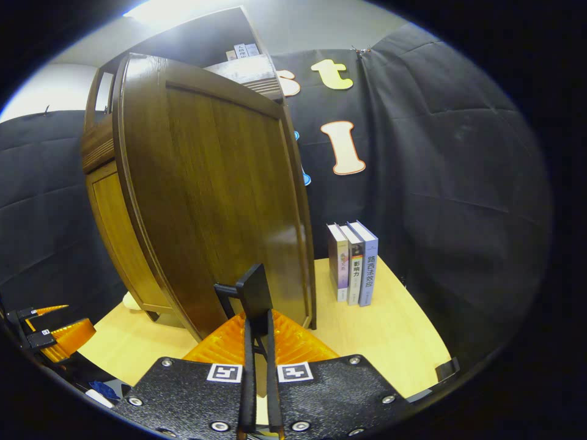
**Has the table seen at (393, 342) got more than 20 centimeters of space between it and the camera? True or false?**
true

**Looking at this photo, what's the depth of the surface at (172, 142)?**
10.7 centimeters

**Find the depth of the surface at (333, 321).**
44.7 centimeters

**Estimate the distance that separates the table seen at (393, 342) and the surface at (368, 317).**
11.8 centimeters

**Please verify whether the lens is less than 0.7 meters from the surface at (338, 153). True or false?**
false

